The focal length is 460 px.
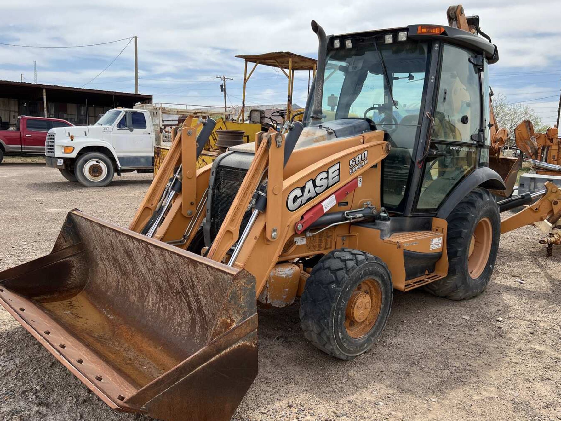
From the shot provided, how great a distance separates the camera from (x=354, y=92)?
4422mm

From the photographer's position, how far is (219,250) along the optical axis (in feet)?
10.4

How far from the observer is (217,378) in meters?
2.47

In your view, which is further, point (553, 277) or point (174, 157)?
point (553, 277)

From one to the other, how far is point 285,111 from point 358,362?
30.3ft

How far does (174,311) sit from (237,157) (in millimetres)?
1363

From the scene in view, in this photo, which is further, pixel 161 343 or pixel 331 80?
pixel 331 80

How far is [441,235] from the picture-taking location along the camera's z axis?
4.30 meters

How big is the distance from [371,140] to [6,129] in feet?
65.0

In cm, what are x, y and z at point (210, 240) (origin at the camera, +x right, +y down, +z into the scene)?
(-59, 25, 385)

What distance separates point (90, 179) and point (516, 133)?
11.5 meters

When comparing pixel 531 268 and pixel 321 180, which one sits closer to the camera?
pixel 321 180

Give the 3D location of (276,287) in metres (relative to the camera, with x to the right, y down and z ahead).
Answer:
(-0.03, 0.57, 3.43)

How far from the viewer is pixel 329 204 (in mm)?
3630

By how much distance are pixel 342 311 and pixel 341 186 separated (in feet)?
3.30

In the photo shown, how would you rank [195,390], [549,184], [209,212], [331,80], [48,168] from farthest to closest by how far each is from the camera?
1. [48,168]
2. [549,184]
3. [331,80]
4. [209,212]
5. [195,390]

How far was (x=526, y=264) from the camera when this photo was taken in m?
6.31

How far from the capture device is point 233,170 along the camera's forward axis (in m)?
3.76

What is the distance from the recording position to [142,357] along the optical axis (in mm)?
3077

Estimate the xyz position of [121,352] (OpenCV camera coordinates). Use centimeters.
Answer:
(-108, 96, 314)

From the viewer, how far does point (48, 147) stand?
42.9 feet

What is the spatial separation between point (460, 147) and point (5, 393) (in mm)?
4253

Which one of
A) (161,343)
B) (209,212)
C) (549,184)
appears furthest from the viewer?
(549,184)
